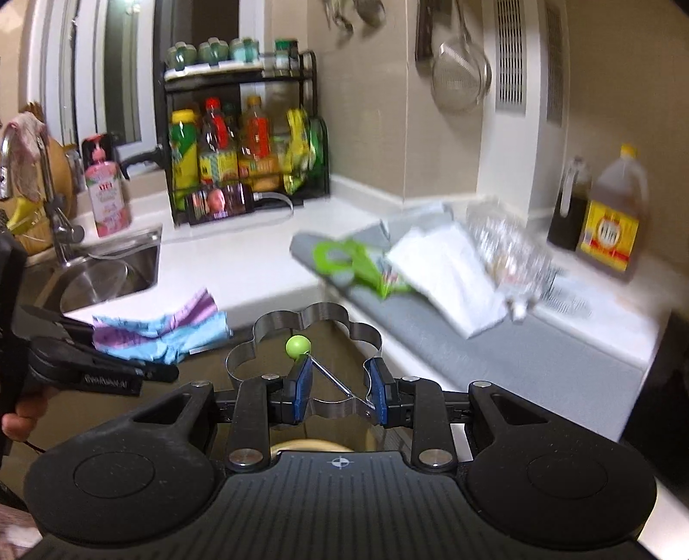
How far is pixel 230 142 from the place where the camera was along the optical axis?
688 mm

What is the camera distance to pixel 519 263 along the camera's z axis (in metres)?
0.37

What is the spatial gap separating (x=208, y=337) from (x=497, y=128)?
68.2cm

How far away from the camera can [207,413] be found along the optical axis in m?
0.08

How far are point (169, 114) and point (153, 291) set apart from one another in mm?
513

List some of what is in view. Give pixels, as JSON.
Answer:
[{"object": "metal mould", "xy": [309, 345]}]

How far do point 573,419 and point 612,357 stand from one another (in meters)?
0.13

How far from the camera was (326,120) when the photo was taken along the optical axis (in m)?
0.78

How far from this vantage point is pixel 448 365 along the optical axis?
28.5cm

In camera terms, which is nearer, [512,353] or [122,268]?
[512,353]

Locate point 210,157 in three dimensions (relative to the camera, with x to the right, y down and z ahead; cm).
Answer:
(-31.3, -30.4, 67.0)

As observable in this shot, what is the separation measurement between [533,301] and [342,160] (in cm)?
58.3

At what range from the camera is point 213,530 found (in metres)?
0.04

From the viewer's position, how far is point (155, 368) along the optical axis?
0.735ft

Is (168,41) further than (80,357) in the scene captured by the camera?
Yes

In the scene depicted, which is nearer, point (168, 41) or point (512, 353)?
point (512, 353)

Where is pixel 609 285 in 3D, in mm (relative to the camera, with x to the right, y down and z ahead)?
(489, -4, 446)

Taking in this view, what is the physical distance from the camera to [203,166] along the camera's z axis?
0.68 meters
